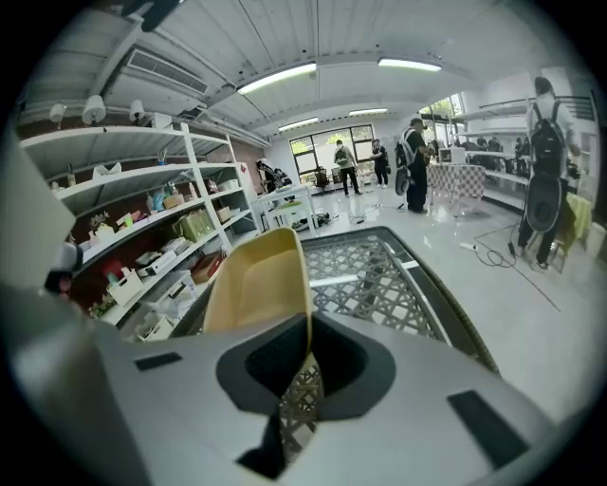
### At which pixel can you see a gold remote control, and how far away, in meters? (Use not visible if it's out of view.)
not visible

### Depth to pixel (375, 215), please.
Its depth is about 2.34 m.

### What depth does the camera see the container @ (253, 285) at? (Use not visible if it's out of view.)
0.17 m, roughly.

